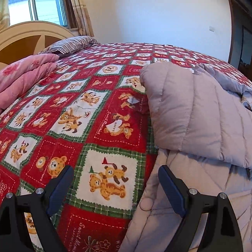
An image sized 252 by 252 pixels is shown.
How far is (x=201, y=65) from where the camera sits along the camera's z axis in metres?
0.264

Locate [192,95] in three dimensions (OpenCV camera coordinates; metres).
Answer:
(0.090, -0.042, 0.141)

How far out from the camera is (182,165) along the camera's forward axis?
0.110 meters

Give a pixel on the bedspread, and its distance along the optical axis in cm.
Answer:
[75, 116], 22.4 cm

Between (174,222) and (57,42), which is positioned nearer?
(174,222)

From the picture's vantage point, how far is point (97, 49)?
855mm

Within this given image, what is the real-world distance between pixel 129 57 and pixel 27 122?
0.537m

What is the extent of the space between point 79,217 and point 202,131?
0.574 feet

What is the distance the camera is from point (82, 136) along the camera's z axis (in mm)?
187

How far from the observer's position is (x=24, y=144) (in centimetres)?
17.3

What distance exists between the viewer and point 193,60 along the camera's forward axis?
57.1cm

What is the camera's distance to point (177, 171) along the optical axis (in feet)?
0.357

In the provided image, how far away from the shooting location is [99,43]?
1129mm

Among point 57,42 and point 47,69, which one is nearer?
point 47,69

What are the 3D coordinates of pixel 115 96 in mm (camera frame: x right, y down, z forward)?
(-23, -69, 269)

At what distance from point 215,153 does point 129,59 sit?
1.646ft

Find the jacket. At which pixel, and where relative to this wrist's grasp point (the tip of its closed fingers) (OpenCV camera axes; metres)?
(201, 120), offset (0.102, -0.051, -0.005)

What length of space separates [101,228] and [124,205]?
4.0 centimetres

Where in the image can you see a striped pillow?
(71, 43)

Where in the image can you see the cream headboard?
[23, 34]

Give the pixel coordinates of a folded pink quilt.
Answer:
(13, 83)

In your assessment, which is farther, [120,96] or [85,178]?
[120,96]
